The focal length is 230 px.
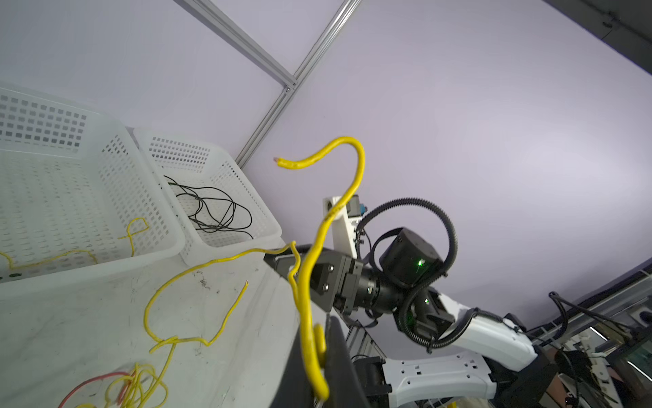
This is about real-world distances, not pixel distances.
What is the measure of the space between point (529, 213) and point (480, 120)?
261 millimetres

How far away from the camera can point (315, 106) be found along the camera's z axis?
824mm

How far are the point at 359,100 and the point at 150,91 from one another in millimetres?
578

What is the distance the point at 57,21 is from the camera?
1.215ft

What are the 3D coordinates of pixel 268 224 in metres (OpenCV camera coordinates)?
(-0.146, 0.064, 0.653)

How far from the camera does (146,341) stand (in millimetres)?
358

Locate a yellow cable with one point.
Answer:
(304,307)

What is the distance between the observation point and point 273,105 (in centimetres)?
86.2

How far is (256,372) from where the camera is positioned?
0.443 metres

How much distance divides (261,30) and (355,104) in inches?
13.32

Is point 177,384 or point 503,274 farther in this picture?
point 503,274

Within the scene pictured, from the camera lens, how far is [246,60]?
2.131 feet

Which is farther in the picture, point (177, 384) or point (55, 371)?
point (177, 384)

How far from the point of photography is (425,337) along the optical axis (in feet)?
1.059

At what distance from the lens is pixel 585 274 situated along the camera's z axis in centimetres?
56.2

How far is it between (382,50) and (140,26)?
2.055 ft

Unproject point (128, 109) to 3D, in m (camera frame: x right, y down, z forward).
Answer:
(-0.445, -0.198, 0.533)

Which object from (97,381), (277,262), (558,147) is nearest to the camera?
(277,262)
